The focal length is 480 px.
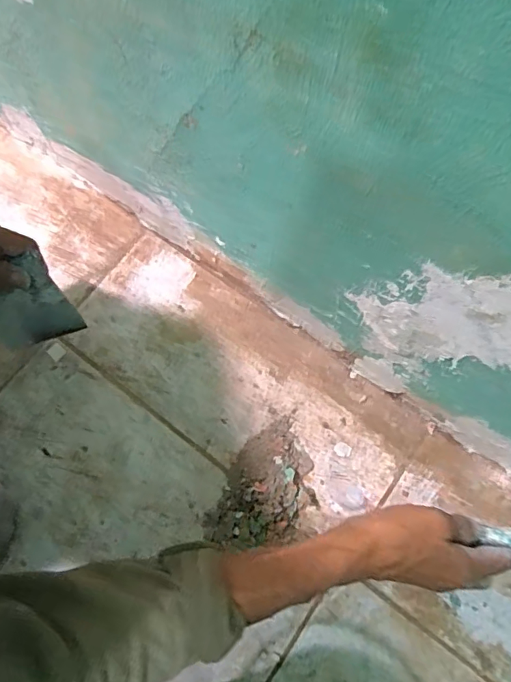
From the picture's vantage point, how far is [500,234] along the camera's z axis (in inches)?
10.73

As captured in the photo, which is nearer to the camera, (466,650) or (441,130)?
(441,130)

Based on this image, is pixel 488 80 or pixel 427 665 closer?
pixel 488 80

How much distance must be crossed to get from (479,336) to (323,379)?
0.21m

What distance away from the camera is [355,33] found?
223 mm

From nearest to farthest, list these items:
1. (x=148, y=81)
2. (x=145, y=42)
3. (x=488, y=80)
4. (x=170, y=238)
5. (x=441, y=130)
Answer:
(x=488, y=80), (x=441, y=130), (x=145, y=42), (x=148, y=81), (x=170, y=238)

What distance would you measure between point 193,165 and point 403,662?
0.49 m

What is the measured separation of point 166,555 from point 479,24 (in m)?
0.36

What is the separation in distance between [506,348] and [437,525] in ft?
0.47

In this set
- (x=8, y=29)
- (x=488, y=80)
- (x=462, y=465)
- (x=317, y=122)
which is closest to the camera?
(x=488, y=80)

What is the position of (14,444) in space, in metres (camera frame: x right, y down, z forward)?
(-0.264, 0.112, 0.508)

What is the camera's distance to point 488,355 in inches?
14.85

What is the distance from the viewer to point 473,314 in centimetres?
34.4

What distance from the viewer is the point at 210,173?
0.41 meters

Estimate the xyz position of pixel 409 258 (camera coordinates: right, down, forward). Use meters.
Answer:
(0.104, -0.057, 0.339)

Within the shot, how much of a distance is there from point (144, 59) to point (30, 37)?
157mm

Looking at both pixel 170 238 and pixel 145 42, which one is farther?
pixel 170 238

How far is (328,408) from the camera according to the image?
1.768ft

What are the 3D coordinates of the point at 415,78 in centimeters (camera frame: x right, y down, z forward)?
(7.2, -12.1, 22.5)

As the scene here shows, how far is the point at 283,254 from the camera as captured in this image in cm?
45.4

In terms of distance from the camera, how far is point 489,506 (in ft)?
1.70

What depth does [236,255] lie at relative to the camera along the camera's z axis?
20.25 inches

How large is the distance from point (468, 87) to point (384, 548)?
305mm
